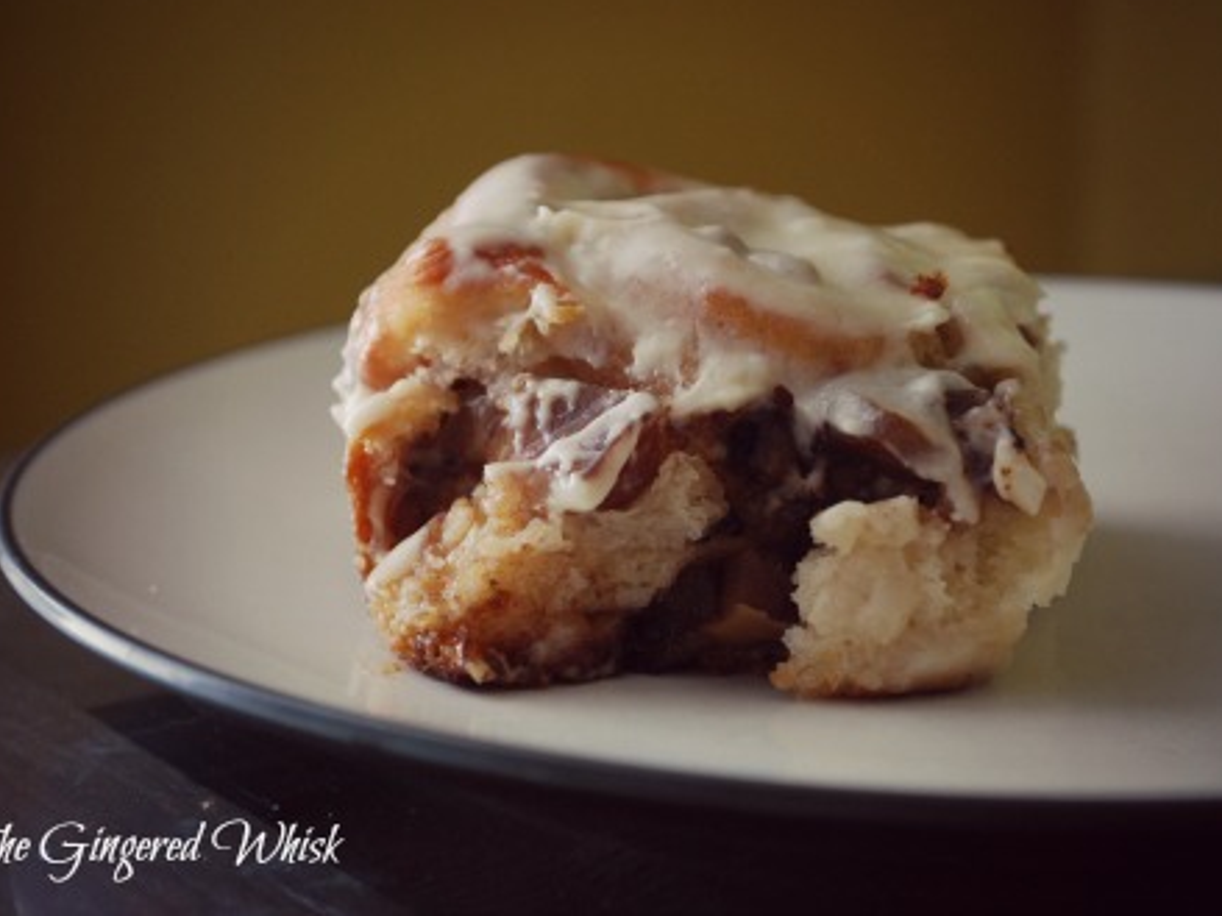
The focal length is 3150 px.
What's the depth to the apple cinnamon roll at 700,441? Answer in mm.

336 millimetres

